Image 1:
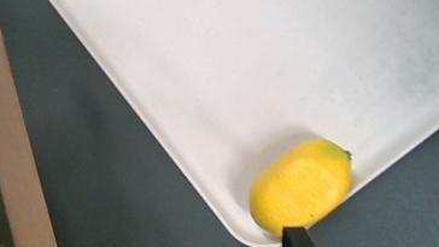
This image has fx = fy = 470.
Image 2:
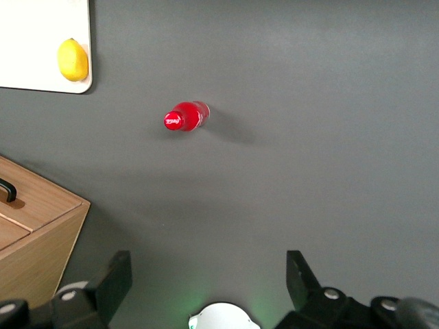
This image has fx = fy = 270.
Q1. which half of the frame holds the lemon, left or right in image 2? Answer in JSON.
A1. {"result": "left"}

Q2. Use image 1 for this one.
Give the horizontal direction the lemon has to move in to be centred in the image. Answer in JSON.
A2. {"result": "left"}

